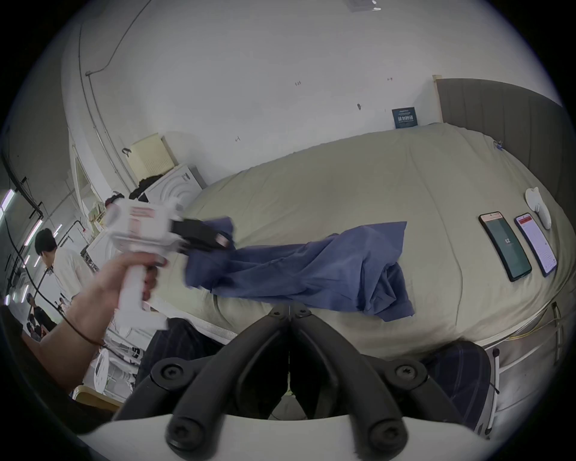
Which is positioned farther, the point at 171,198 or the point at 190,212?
the point at 171,198

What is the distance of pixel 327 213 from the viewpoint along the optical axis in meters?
0.42

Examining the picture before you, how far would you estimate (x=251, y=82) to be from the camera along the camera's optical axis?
0.91m

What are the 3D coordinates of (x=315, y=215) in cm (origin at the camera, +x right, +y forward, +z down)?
(7.1, 44.0, -4.1)

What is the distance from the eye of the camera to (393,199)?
360 millimetres

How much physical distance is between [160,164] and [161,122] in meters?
0.50

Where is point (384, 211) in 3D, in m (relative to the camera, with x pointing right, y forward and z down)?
(0.218, 0.347, -0.045)

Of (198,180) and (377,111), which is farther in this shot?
(198,180)

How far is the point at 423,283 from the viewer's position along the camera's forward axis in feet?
0.65

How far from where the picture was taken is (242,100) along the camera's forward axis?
1.02 metres

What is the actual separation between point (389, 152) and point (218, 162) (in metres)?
1.44

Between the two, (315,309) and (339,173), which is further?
(339,173)

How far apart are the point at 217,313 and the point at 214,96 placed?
1518 mm

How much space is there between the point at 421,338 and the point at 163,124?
2.26m

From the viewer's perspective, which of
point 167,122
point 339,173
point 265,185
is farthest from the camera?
point 167,122

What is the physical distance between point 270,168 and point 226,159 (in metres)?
0.67

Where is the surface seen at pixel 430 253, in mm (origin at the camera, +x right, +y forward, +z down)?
(244, 224, 38)

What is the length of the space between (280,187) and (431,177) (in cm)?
54.8

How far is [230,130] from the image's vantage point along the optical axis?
121.7 centimetres

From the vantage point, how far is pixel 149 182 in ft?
3.89

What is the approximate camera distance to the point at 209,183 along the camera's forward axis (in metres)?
1.67

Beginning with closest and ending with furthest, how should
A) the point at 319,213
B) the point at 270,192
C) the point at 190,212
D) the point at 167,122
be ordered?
the point at 319,213
the point at 270,192
the point at 190,212
the point at 167,122

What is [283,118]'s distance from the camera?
3.493ft
